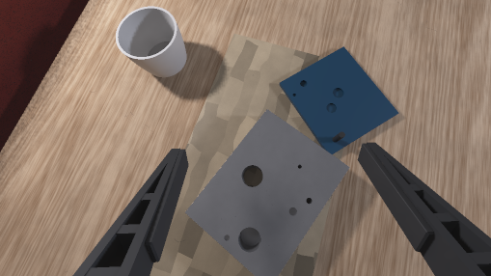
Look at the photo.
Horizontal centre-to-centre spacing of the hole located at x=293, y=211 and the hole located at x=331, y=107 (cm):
17 centimeters
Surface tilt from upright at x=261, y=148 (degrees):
90 degrees
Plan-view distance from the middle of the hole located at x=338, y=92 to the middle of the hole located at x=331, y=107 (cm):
3 centimeters
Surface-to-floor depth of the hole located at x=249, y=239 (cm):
3 centimeters
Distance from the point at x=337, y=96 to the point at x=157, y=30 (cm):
33 centimeters
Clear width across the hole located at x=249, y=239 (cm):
3 centimeters
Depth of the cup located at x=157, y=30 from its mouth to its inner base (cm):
7 centimeters
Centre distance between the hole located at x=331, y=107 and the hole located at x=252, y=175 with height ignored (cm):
16 centimeters
